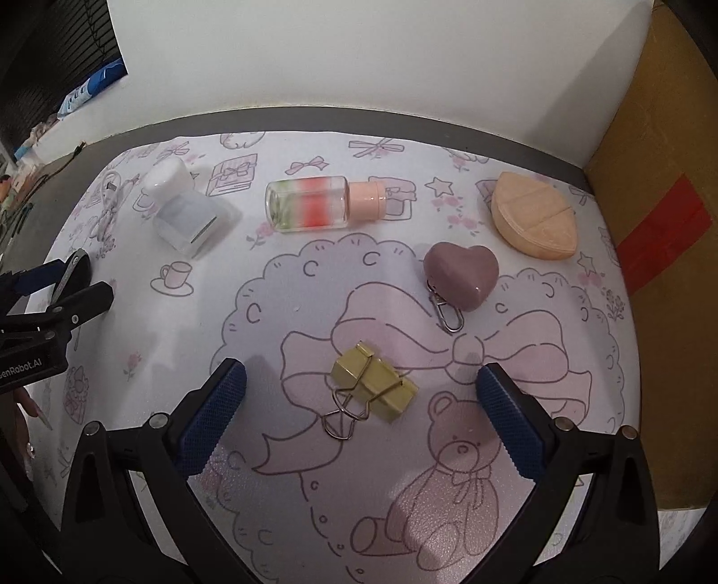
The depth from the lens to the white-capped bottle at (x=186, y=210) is 140 mm.
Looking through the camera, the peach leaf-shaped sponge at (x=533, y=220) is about 133 mm away.
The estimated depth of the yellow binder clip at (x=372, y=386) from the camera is 97 mm.
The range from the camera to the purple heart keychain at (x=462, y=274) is 111 mm.
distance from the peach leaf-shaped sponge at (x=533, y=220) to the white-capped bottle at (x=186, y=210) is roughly 204 mm
